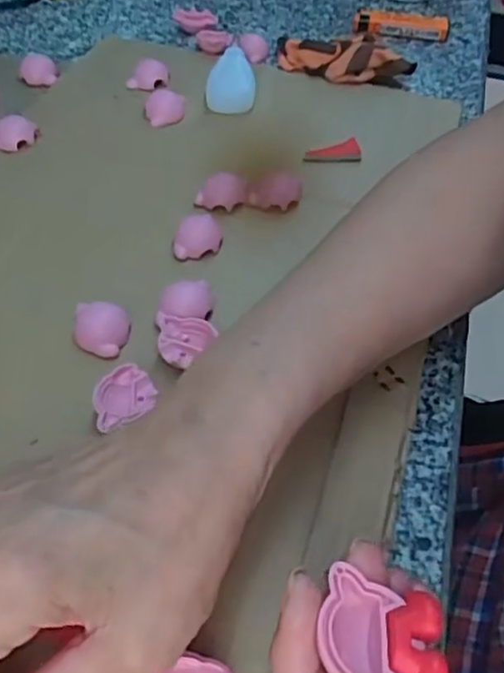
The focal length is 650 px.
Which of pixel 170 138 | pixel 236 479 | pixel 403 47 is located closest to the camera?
pixel 236 479

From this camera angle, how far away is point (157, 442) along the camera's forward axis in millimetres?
212

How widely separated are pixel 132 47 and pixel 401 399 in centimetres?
35.7

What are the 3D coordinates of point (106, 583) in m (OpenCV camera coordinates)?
(-0.041, 0.070, 0.185)

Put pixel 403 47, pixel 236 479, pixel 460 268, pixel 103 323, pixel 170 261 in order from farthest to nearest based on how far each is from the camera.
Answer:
1. pixel 403 47
2. pixel 170 261
3. pixel 103 323
4. pixel 460 268
5. pixel 236 479

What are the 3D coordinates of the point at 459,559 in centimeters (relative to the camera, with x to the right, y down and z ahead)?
(11.5, 12.3, 36.8)

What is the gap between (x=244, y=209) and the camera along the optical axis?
0.391 metres

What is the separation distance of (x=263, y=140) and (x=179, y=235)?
0.356 ft

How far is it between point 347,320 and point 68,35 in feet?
1.341

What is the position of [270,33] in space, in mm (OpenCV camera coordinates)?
(15, -252, 531)

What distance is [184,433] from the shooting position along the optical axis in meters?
0.214

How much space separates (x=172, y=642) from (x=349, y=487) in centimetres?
11.4

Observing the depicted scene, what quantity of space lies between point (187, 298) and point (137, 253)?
0.054 meters

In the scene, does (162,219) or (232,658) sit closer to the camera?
(232,658)

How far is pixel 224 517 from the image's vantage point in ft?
0.672

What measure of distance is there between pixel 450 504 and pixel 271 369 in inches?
4.78

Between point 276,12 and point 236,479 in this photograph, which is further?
point 276,12

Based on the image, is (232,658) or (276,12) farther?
(276,12)

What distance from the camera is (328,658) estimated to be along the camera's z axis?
6.99 inches

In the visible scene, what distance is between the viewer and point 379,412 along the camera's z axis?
0.310 m

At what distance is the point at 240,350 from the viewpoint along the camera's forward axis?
0.236m

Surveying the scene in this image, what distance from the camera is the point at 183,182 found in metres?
0.401

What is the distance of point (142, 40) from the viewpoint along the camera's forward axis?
517 millimetres
